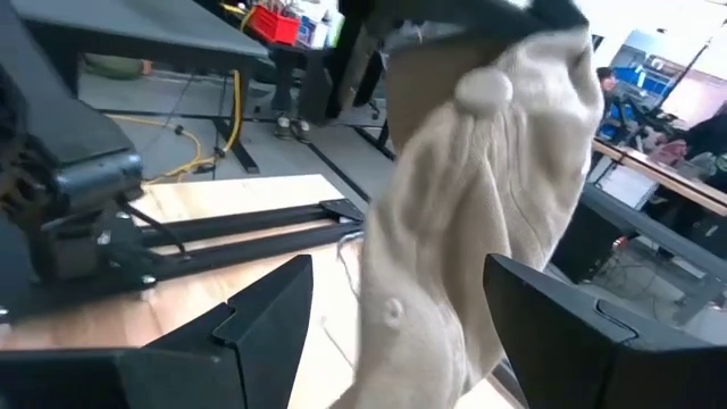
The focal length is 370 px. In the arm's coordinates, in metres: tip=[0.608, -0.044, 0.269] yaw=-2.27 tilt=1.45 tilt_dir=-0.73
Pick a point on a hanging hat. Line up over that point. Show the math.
Hanging hat: at (477, 183)
Where the gripper would land: below the image
Offset right in the image ≈ 0.026 m
Offset up in the image ≈ 0.036 m
Image right, in the arm's axes = (cos(yaw), sin(yaw)) = (cos(-2.27), sin(-2.27)) = (-0.644, -0.765)
Image up, in the arm's axes = (-sin(yaw), cos(yaw)) = (0.765, -0.644)
Move = offset right × image right + offset up × image up = 0.026 × (-0.644, -0.765) + 0.036 × (0.765, -0.644) = (0.011, -0.043) m
Goal = tip + move = (0.608, -0.044) + (0.011, -0.043) = (0.619, -0.087) m
Length of the move = √(0.011² + (-0.043)²) = 0.044 m
Lined up before moving (within 0.02 m)? 0.044 ≥ 0.02, so no
